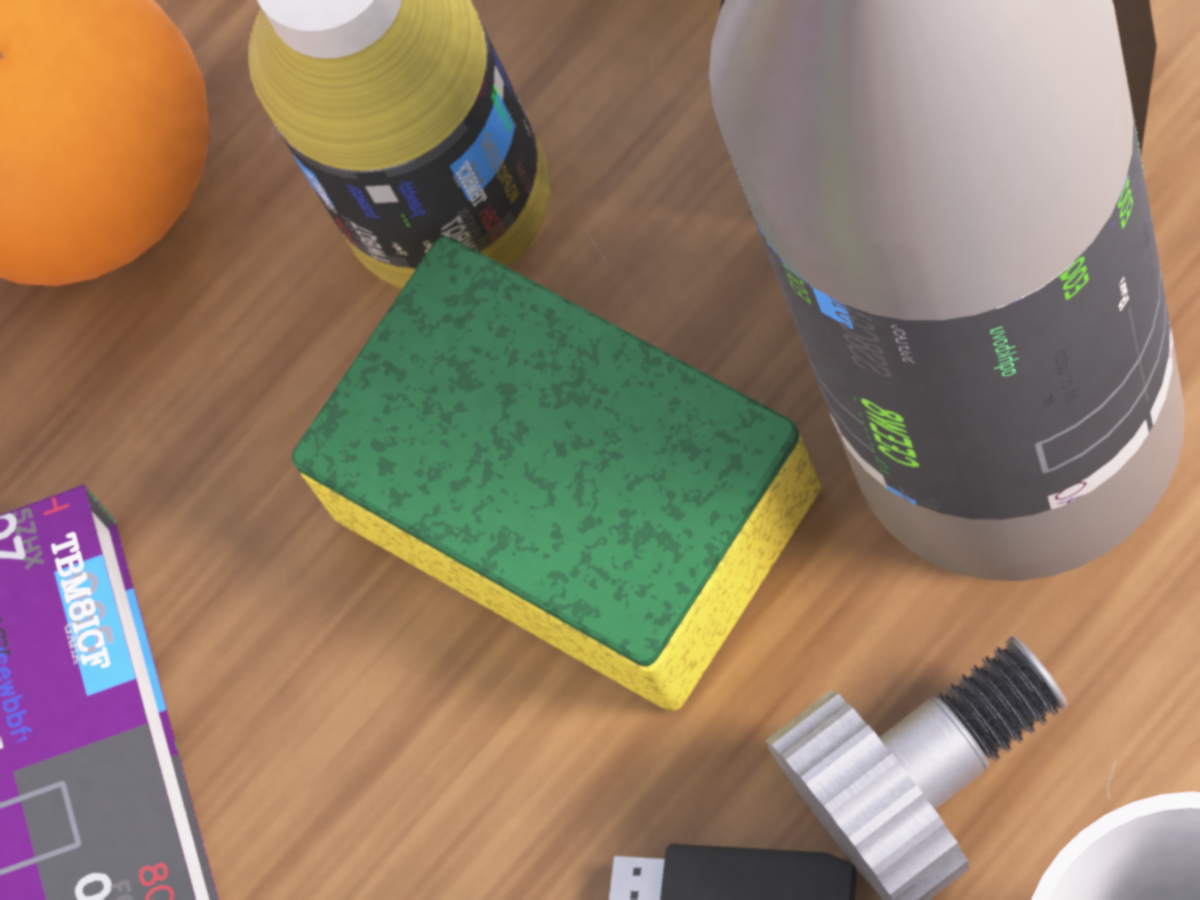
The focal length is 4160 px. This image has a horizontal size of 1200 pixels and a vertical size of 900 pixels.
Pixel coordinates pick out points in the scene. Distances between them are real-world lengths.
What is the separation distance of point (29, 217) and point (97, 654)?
3.97 inches

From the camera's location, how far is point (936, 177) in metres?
0.743

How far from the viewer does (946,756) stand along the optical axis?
0.879 metres

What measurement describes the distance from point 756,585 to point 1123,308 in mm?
139

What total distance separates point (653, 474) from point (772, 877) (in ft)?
0.299

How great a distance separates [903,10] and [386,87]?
204 mm

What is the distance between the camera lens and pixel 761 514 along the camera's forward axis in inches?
35.88

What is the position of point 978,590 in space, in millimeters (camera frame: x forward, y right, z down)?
(925, 84, 31)

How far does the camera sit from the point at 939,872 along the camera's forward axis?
87.5 centimetres

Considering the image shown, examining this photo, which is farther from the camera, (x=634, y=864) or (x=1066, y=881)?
(x=634, y=864)

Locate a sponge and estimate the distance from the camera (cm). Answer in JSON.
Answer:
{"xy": [559, 471], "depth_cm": 91.3}

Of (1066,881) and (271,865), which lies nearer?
(1066,881)

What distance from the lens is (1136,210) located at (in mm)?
808

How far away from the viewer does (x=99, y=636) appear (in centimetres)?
93.6

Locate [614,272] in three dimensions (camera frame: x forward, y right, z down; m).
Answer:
(0.970, 0.003, -0.041)

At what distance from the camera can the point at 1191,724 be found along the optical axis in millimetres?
904

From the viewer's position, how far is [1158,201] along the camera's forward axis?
0.950 m

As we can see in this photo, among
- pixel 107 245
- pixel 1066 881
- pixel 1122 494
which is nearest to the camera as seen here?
pixel 1066 881
